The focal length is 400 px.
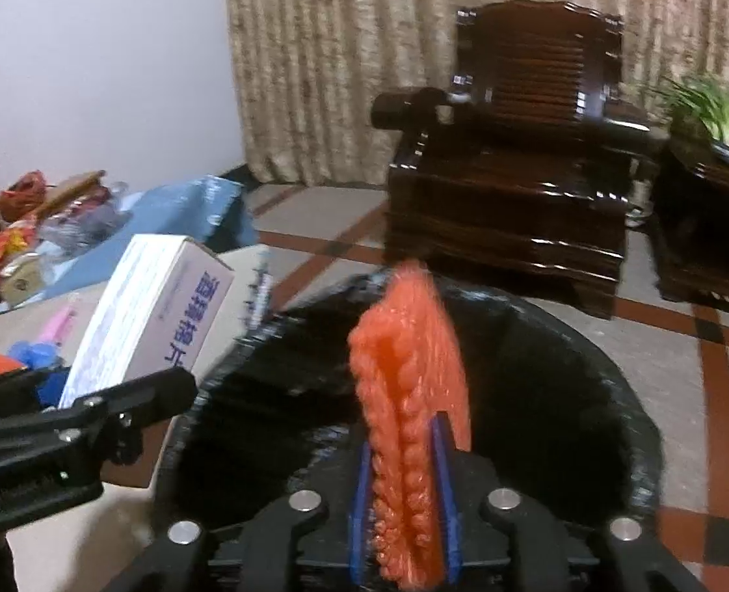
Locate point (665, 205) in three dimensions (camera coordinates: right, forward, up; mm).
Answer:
(1134, 1183, 370)

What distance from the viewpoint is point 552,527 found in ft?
0.207

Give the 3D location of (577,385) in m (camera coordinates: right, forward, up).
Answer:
(0.151, 0.252, -0.063)

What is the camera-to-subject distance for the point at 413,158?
1.229 m

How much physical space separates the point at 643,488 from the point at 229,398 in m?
0.300

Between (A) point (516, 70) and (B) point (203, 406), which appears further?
(A) point (516, 70)

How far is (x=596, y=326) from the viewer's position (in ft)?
3.372

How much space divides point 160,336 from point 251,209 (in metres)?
2.223

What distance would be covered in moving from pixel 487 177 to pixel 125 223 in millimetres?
1008

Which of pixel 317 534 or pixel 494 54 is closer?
pixel 317 534

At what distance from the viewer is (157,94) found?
1.871 meters

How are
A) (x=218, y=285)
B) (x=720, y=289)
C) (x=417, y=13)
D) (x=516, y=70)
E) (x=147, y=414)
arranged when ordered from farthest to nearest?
(x=417, y=13)
(x=516, y=70)
(x=720, y=289)
(x=218, y=285)
(x=147, y=414)

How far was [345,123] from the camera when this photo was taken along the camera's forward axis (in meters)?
2.131

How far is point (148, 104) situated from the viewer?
6.036 ft

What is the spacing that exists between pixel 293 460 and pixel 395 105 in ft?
3.546

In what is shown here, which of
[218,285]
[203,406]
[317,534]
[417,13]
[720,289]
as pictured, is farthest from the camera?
[417,13]

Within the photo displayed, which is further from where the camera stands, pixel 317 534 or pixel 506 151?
pixel 506 151

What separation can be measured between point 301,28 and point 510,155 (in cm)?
145.6

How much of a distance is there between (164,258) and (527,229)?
110.0 cm

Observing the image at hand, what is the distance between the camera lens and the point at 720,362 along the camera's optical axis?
0.806 meters

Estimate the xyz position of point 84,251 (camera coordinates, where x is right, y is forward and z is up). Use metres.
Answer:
(-0.643, 0.747, 0.111)

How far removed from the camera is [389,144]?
209.3 centimetres

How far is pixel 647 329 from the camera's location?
0.979 meters
